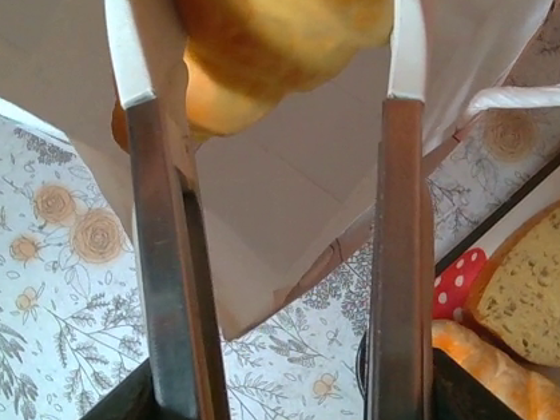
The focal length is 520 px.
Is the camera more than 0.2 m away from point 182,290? No.
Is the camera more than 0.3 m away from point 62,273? Yes.
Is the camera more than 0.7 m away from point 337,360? No.
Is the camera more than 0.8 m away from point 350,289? No.
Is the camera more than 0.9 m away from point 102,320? No.
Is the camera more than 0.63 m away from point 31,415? No.
